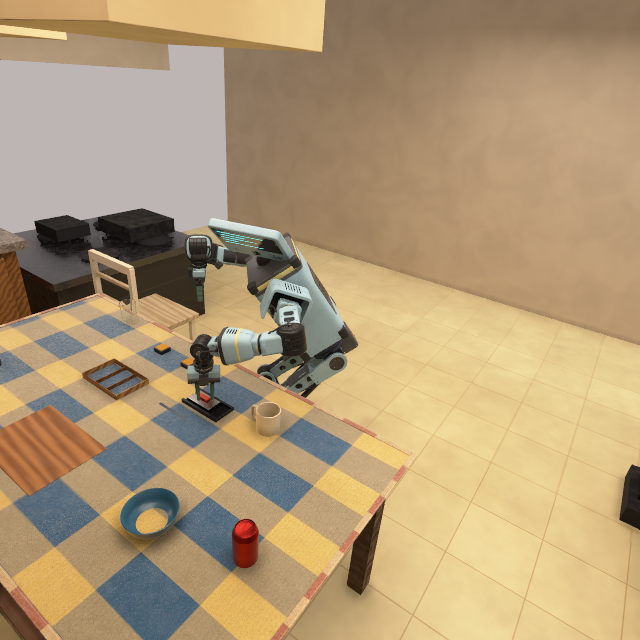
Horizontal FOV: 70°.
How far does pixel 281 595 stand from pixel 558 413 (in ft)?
8.419

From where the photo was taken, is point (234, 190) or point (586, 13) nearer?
point (586, 13)

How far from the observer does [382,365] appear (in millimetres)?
3397

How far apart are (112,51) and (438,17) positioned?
2.745m

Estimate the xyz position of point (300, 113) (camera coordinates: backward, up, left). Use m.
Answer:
(-5.096, 2.298, 0.217)

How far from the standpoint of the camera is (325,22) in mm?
4568

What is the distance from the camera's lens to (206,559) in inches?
45.69

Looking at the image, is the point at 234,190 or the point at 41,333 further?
the point at 234,190

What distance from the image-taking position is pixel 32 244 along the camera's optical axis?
128.84 inches

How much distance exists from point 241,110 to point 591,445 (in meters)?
5.035

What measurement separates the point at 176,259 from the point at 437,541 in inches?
101.51

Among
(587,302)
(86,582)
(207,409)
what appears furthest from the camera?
(587,302)

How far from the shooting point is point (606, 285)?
3.951 m

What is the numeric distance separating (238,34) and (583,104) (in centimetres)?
385.6

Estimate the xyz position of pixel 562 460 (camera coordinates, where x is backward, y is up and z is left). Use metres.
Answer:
(-2.651, -0.813, -1.404)

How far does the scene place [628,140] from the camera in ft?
11.545

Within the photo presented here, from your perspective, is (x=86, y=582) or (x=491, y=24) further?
(x=491, y=24)

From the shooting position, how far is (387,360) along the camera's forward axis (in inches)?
136.32

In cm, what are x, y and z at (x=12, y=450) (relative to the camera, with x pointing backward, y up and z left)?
(-142.8, -40.7, 95.9)

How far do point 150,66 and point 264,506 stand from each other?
400.4 cm

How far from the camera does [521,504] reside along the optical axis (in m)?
2.347

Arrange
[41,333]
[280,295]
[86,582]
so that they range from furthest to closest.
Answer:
[41,333]
[280,295]
[86,582]

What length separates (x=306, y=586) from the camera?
111.8 cm
